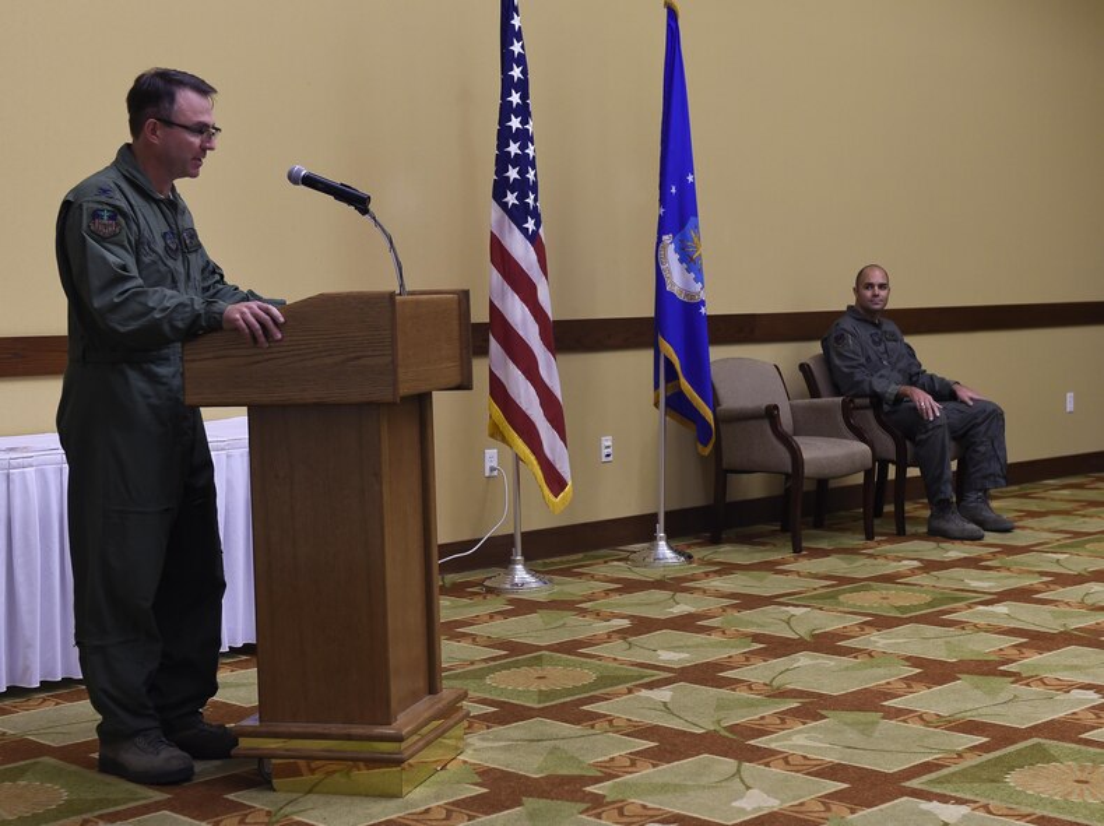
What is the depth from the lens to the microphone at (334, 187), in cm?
318.0
